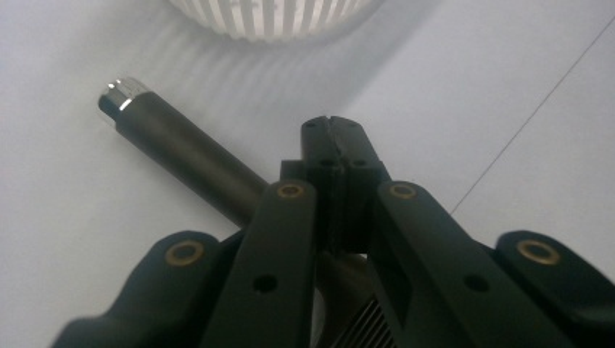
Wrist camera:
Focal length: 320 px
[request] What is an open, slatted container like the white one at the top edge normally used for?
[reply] Holding or storing things
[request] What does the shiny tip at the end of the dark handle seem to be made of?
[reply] It seems to be made of shiny metal.
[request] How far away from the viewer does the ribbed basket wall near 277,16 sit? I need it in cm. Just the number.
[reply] 11.2
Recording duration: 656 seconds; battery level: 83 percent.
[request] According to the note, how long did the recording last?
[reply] The recording lasted 656 seconds.
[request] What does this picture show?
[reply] A black two-fingered gripper is over a dark-handled utensil on a pale surface, with part of a white slatted container at the top.
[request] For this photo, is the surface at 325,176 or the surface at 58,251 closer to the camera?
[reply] surface at 325,176
